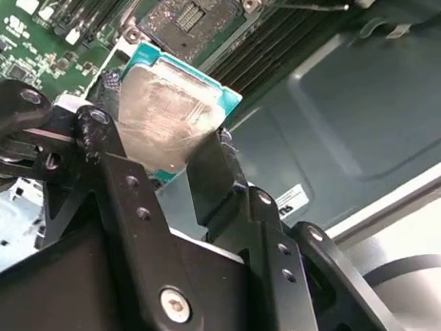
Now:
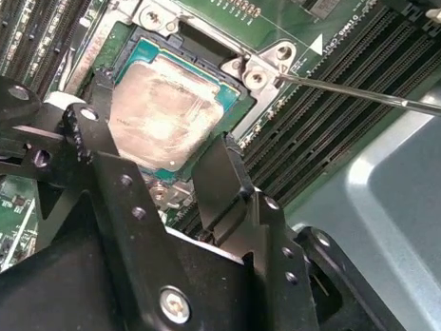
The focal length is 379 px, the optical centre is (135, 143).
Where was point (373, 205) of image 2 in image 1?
[300, 91]
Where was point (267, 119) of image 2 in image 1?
[250, 33]
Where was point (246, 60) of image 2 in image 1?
out of view
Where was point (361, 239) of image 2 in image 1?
[291, 106]
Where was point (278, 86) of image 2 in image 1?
[259, 10]
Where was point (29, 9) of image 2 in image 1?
out of view
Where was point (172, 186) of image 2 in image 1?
hidden
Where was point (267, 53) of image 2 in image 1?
out of view
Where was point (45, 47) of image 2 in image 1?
out of view
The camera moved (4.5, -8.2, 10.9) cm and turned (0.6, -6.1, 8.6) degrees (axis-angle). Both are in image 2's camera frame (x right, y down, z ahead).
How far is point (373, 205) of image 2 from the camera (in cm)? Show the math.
In image 1: (300, 91)
Lens distortion: small
Without the rotation = (300, 91) rotated by (-0.6, 6.1, -8.6) degrees = (340, 64)
Parallax in y = 64 - 205 = -141 px
Pixels from centre = 64 - 143 = -79 px
Depth = (focal length * move down - pixels from centre * move ahead) / parallax = (379 * (-8.2) - (-79) * 10.9) / (-141) = (-3107.8 - (-861.1)) / (-141) = -2246.7 / (-141) = 15.9 cm
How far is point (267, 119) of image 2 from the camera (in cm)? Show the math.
In image 1: (250, 33)
Lens distortion: small
Without the rotation = (250, 33) rotated by (-0.6, 6.1, -8.6) degrees = (277, 14)
Parallax in y = 14 - 119 = -105 px
Pixels from centre = 14 - 143 = -129 px
Depth = (focal length * move down - pixels from centre * move ahead) / parallax = (379 * (-8.2) - (-129) * 10.9) / (-105) = (-3107.8 - (-1406.1)) / (-105) = -1701.7 / (-105) = 16.2 cm
